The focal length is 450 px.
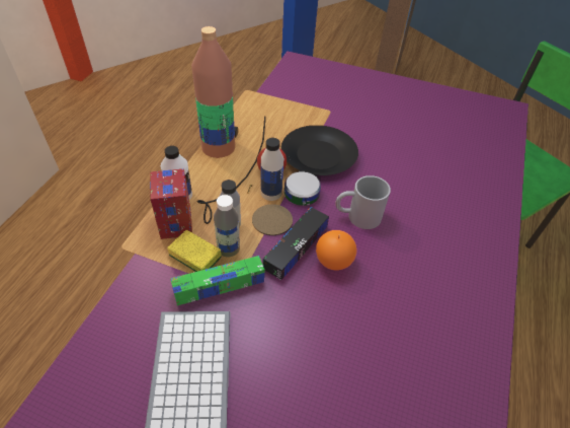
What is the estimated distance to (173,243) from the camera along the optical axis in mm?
936

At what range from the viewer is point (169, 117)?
283.3 cm

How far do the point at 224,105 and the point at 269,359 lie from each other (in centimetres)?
58.1

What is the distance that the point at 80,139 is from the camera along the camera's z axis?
265.6cm

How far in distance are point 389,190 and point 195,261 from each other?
43.2cm

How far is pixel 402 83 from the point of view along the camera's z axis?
142.9 centimetres

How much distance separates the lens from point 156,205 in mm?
899

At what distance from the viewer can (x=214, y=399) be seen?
735mm

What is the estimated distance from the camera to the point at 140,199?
2351 millimetres

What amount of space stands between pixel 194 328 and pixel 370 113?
0.812 m

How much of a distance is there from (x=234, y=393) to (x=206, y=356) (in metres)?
0.079

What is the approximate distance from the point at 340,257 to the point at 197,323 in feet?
0.988

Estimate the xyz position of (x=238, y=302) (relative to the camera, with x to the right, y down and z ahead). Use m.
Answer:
(-0.092, 0.173, 0.880)

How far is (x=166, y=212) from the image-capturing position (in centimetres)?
91.9

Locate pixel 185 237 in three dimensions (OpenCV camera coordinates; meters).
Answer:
(-0.210, 0.050, 0.949)

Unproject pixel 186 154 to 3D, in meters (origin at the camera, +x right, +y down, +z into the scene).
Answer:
(-0.566, -0.339, 2.602)

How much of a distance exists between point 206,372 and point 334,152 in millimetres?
658

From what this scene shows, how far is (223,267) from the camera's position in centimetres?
88.2
